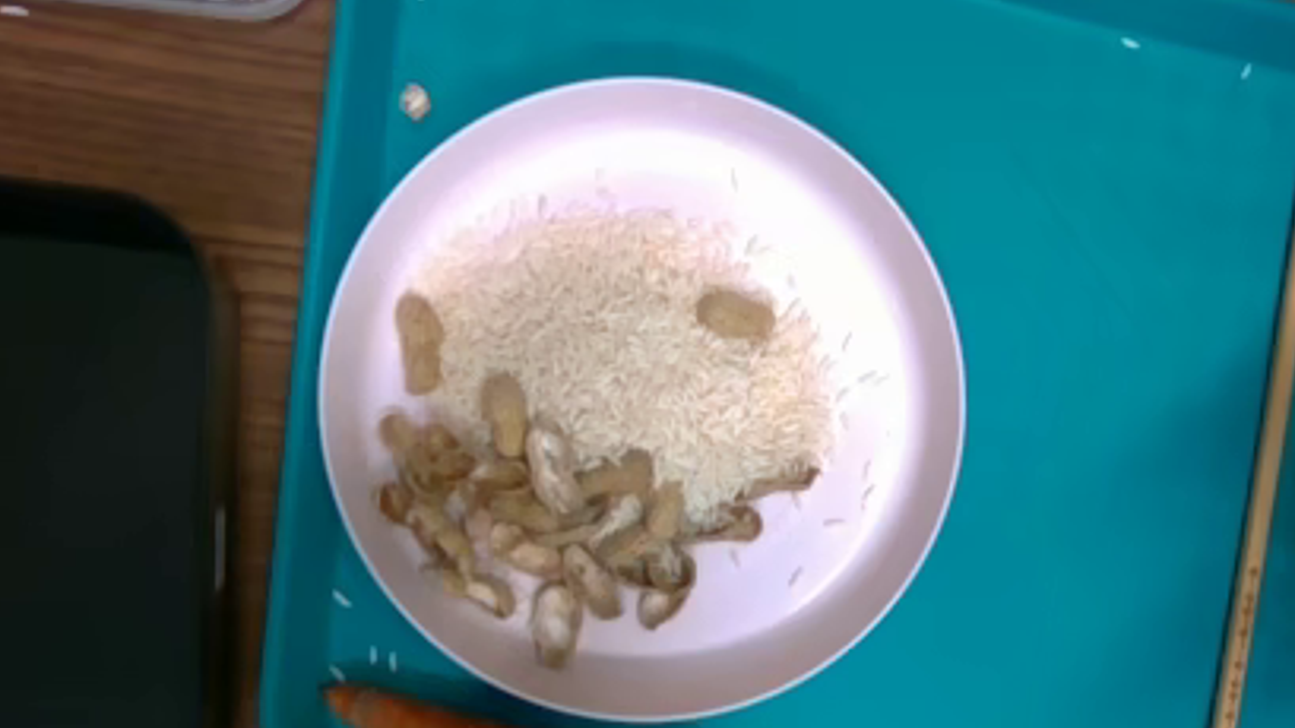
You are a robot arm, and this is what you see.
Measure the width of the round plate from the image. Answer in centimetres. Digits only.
18.7
